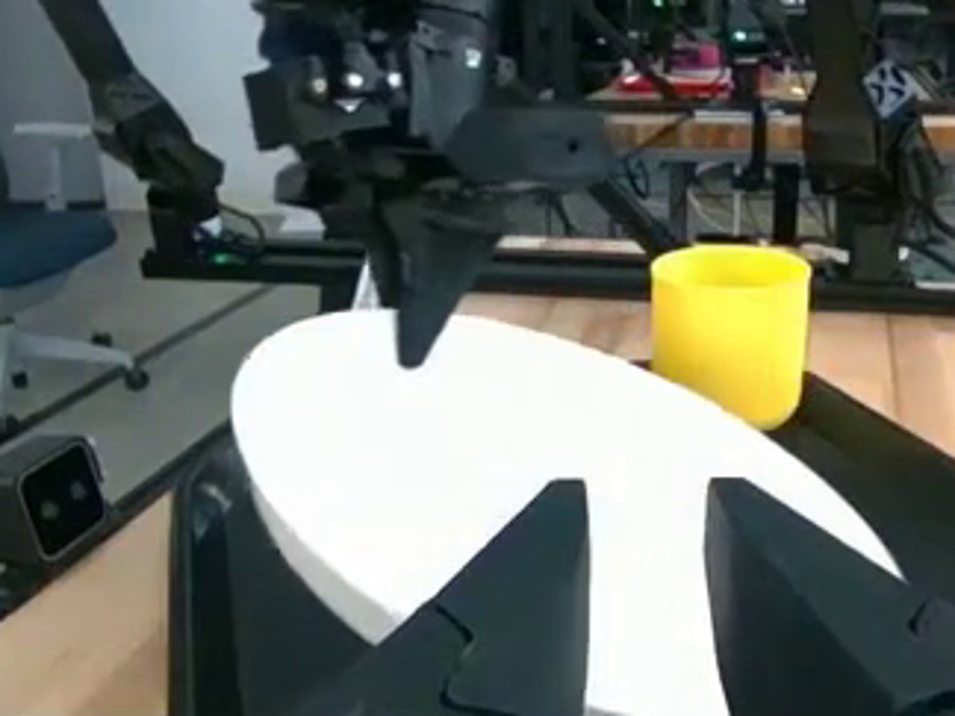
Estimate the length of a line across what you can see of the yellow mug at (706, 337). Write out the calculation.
Real size ≈ 8.4 cm
Opposite edges: (652, 337), (806, 337)
Apparent size = 806 − 652 = 154 px
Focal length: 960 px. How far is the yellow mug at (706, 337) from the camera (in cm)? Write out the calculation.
Distance = focal length × real size ÷ apparent size = 960 × 8.4 ÷ 154 = 52.4 cm
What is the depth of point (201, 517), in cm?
44.1
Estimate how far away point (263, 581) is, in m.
0.41
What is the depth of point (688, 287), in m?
0.51
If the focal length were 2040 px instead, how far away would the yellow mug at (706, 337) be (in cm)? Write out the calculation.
Distance = focal length × real size ÷ apparent size = 2040 × 8.4 ÷ 154 = 111.3 cm
